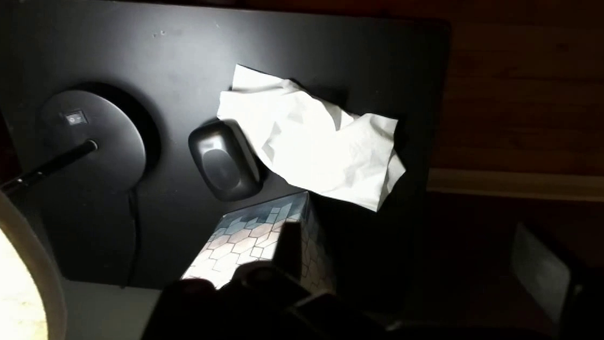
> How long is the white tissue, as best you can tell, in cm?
20.6 centimeters
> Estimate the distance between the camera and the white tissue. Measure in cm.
41.7 centimeters
